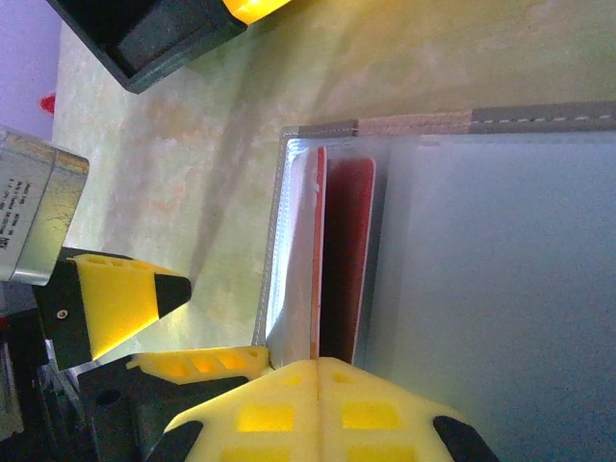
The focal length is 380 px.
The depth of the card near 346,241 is 12 centimetres.
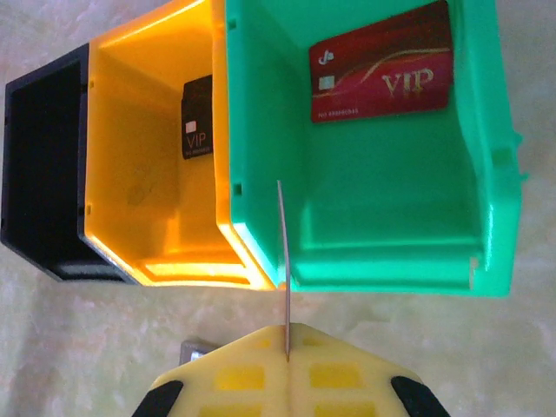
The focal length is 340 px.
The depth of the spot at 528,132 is 18 centimetres.
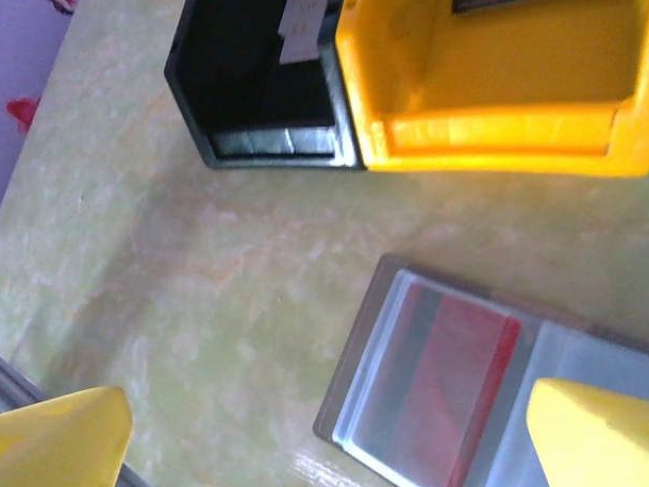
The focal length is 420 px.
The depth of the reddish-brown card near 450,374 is 19 centimetres.
